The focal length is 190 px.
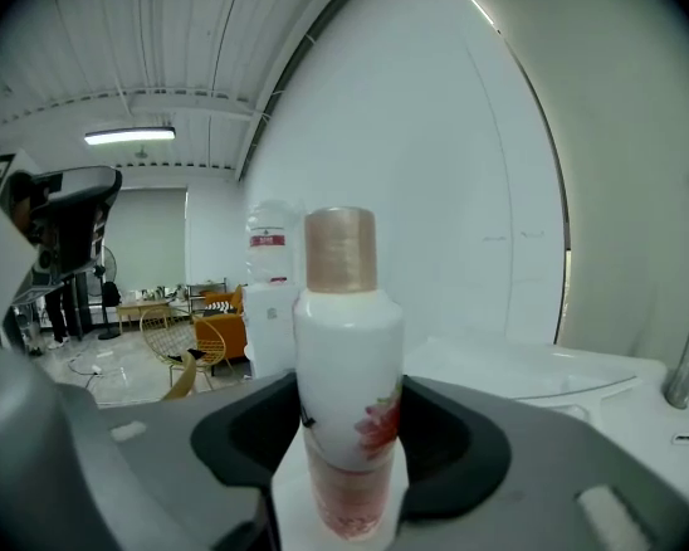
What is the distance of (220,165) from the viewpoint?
9.618 ft

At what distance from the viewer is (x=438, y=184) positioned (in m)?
0.404

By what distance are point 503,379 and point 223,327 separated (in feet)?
5.942

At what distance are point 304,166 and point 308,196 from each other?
0.698 ft

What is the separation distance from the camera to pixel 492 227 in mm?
315

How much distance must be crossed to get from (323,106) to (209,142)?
2.643m

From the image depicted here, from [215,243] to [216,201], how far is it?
2.627ft

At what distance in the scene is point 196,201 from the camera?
2.908 metres

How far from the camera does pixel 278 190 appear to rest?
140.1 cm

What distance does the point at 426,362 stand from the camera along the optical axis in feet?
1.182

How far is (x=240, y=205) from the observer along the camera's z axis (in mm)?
3305

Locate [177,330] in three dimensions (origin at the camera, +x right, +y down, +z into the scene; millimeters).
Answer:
(-2664, 854, 2399)

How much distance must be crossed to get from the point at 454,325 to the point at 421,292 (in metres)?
0.115

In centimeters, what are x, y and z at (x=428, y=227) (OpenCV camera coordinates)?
(20.6, -12.1, 43.8)

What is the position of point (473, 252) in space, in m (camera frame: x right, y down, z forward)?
(0.272, -0.051, 0.352)

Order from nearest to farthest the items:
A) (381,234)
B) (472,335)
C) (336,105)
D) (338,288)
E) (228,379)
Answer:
(338,288) < (472,335) < (381,234) < (336,105) < (228,379)

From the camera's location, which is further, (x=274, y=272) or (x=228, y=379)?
(x=228, y=379)

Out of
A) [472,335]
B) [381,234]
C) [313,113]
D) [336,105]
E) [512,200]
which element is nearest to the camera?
[512,200]

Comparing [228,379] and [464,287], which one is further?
[228,379]

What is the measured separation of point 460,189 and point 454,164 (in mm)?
65

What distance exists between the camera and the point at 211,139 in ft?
7.004

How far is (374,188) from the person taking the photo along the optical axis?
0.581 metres

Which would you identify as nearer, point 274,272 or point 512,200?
point 512,200
